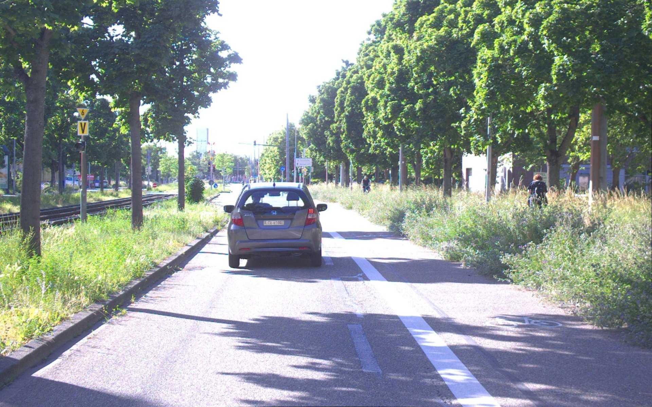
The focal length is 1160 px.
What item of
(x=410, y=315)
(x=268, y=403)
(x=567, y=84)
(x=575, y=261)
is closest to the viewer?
(x=268, y=403)

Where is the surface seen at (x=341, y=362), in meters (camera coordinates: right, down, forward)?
(0.15, 1.39, 9.99)

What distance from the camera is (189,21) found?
2509cm

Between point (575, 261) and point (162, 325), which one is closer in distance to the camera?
point (162, 325)

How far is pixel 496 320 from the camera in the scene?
12871mm

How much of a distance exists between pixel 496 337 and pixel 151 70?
15525mm

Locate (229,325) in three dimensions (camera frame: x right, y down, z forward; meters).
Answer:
(-1.02, 1.35, 12.58)

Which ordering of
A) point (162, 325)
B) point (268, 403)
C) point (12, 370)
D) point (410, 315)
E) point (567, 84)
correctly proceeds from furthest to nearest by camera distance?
1. point (567, 84)
2. point (410, 315)
3. point (162, 325)
4. point (12, 370)
5. point (268, 403)

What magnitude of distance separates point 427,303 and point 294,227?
539 cm

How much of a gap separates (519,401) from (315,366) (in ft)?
7.19

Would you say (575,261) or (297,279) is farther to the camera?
(297,279)

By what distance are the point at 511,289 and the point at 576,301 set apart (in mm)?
3275

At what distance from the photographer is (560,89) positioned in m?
26.9

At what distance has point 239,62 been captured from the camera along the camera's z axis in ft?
133

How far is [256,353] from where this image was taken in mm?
10405

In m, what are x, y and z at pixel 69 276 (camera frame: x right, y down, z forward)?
(-2.97, 0.90, 13.58)

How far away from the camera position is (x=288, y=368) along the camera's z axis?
9.64 metres

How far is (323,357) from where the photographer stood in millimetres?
10271

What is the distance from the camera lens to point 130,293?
48.8 ft

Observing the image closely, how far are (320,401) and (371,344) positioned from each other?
2.87m

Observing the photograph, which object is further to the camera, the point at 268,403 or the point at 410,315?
the point at 410,315

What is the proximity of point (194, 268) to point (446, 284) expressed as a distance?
17.5 ft

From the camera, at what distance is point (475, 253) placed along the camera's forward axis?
66.0 feet
